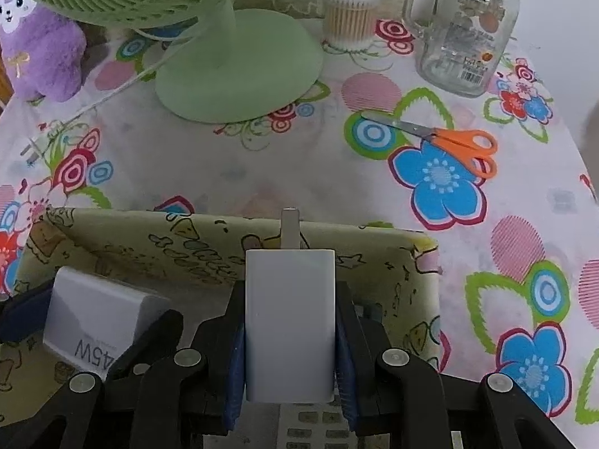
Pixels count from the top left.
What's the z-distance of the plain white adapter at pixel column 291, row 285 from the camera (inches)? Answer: Looks like 3.8 in.
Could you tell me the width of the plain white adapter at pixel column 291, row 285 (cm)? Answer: Approximately 2.5 cm.
